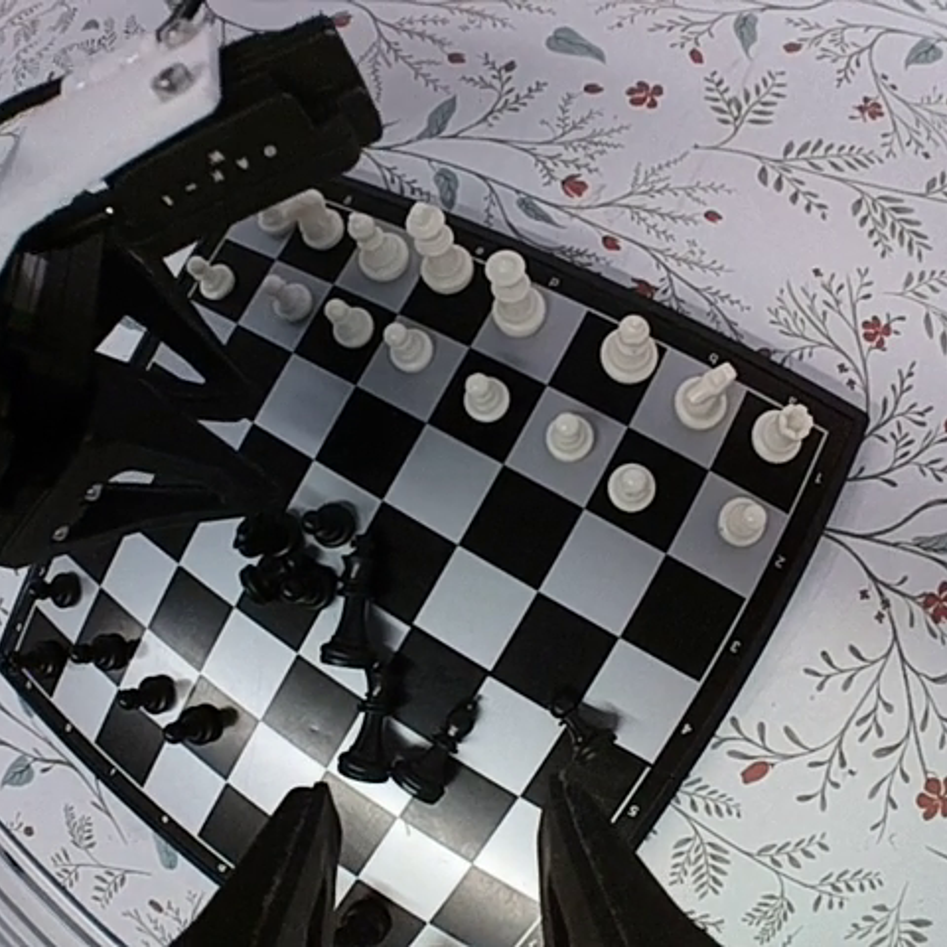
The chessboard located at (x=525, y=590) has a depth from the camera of 22.1 cm.
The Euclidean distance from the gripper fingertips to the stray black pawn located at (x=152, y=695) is 19.0 cm.
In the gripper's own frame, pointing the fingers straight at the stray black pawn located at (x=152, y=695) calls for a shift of 10.9 cm left and 9.8 cm down.
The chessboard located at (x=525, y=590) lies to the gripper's right.
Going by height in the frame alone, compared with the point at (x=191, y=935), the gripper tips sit higher.
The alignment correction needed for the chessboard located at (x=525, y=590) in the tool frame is 3.2 cm right and 4.3 cm down.
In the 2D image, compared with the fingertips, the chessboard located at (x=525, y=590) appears higher.
